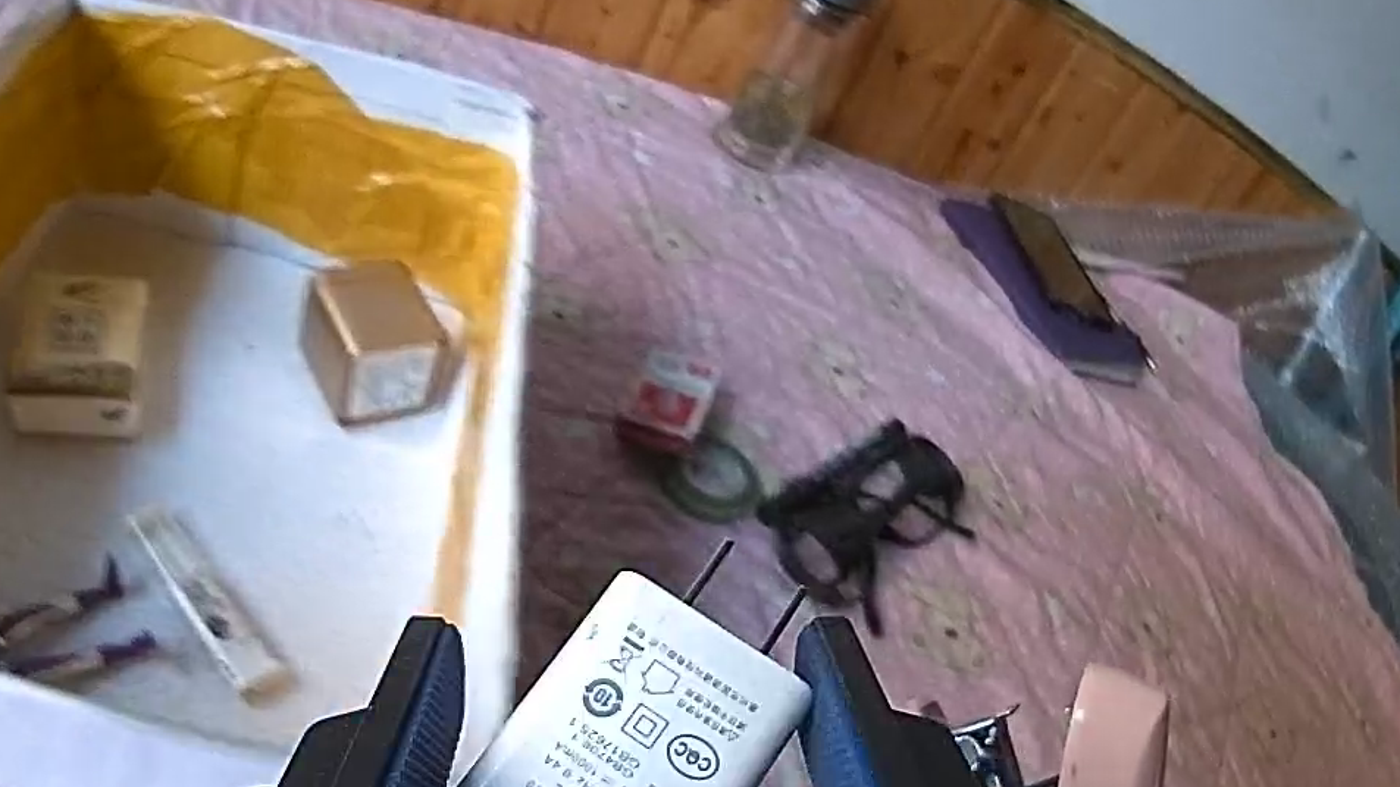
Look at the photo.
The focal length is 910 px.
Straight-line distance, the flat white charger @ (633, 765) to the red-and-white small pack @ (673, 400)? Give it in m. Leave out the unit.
0.334
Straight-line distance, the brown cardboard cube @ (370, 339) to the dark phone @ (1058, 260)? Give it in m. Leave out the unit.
0.669
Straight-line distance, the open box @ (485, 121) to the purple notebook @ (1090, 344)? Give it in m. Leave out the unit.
0.561
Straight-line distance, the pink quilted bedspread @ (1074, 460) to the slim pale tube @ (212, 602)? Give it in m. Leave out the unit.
0.545
